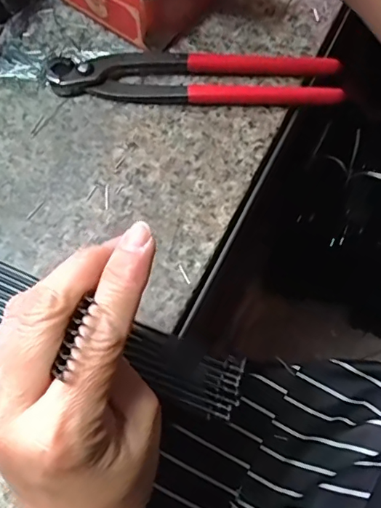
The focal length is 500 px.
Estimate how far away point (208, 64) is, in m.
0.34
